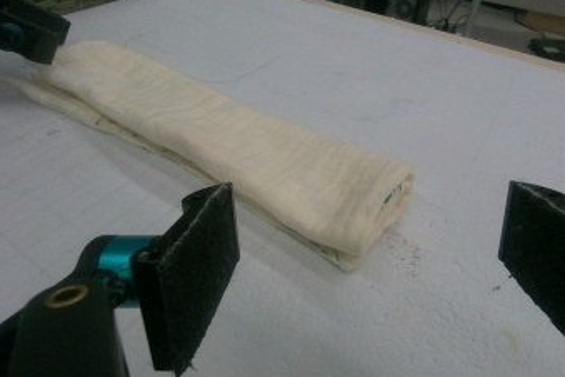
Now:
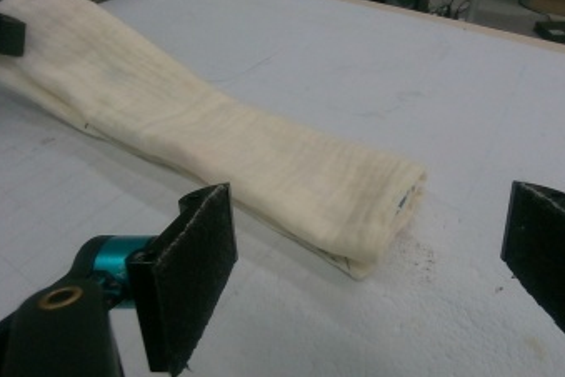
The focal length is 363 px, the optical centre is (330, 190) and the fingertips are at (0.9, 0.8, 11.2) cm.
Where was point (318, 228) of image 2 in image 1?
[307, 219]
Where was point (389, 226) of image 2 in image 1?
[374, 219]
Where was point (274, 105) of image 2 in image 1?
[272, 107]
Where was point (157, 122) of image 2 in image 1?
[164, 113]
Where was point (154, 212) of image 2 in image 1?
[157, 200]
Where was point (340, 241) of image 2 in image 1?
[327, 231]
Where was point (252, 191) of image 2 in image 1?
[248, 181]
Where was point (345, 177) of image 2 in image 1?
[337, 174]
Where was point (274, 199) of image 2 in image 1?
[268, 190]
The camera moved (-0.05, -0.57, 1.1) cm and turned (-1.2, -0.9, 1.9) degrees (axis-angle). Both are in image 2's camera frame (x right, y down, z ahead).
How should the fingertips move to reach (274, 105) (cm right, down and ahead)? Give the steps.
Same point in image 1: (272, 107)
Lens distortion: small
With the camera's turn undone = (272, 107) rotated by (1.2, 0.9, -1.9) degrees = (275, 101)
Shift in y = 101 - 105 = -4 px, too small to triangulate
Estimated depth ≈ 27.2 cm
Right of the camera = (x - centre x) * depth / focal length = (274 - 330) * 27.2 / 363 = -4.2 cm
Down from the camera = (y - centre y) * depth / focal length = (105 - 190) * 27.2 / 363 = -6.4 cm
Offset = (right, down, depth) - fingertips = (-4.2, -6.4, 27.2) - (0.9, 0.8, 11.2) = (-5.1, -7.2, 16.0) cm
If I closed now, would that point be between the fingertips? no
